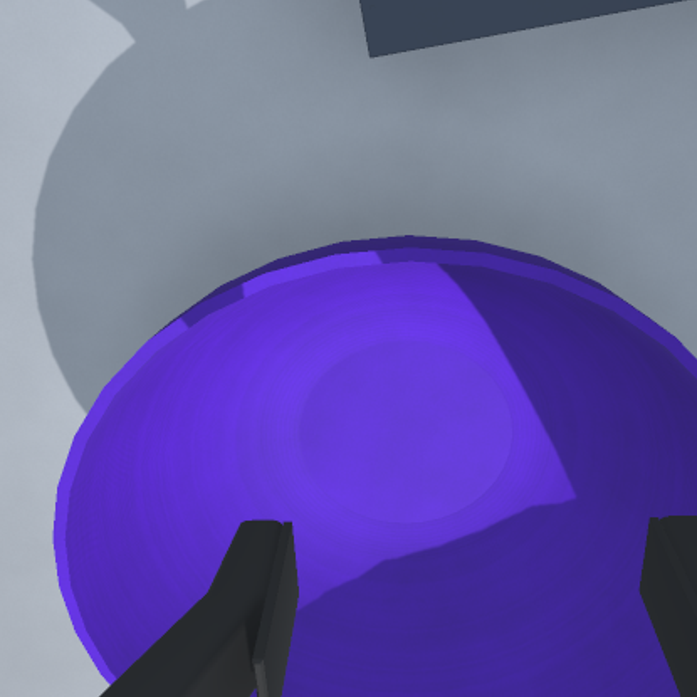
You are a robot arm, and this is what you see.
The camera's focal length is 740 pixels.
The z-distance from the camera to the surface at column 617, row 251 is 8.8 inches.
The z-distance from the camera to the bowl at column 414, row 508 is 10.4 inches.
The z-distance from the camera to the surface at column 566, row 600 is 9.7 inches.
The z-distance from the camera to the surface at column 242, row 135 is 8.4 inches.
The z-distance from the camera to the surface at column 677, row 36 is 7.7 inches.
